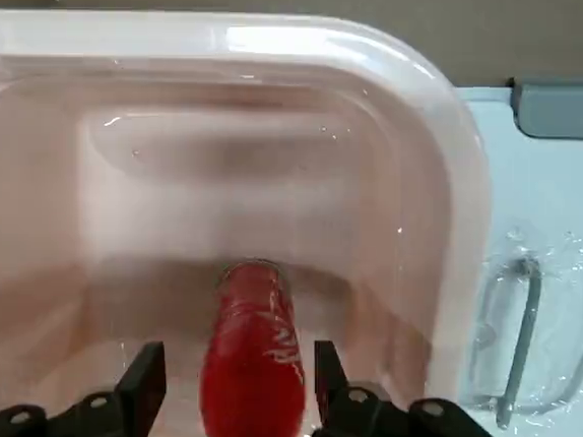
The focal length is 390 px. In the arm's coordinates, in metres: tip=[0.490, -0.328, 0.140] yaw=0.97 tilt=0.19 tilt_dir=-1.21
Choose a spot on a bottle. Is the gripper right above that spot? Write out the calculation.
Bottle: pixel (250, 366)
Spot straight below the gripper: (241, 353)
Error right in the image ≈ 0.008 m
Error up in the image ≈ 0.018 m (as if seen from straight overhead; perspective puts the point's pixel below the landing spot)
Image right, in the arm's axes = (cos(yaw), sin(yaw)) = (cos(0.97), sin(0.97)) = (0.565, 0.825)
Image up, in the arm's axes = (-sin(yaw), cos(yaw)) = (-0.825, 0.565)
Move = error right · image right + error up · image up = 0.008 · (0.565, 0.825) + 0.018 · (-0.825, 0.565) = (-0.010, 0.017) m
Goal = tip + move = (0.490, -0.328) + (-0.010, 0.017) = (0.480, -0.311) m
Distance to move = √((-0.010)² + 0.017²) = 0.01972 m
Lined up (within 0.02 m)? 0.01972 < 0.02, so yes
